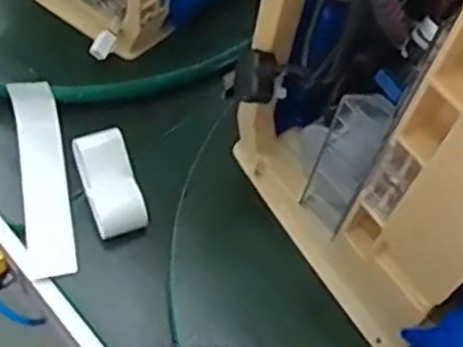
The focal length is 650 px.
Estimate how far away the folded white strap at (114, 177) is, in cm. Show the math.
Edge pixels: (93, 133), (127, 233)
True size ≈ 11.7 cm
Size in pixels = √((127 - 93)² + (233 - 133)²) = 106 px
Depth = focal length · true size / size in pixels = 650 · 11.7 / 106 = 71.7 cm
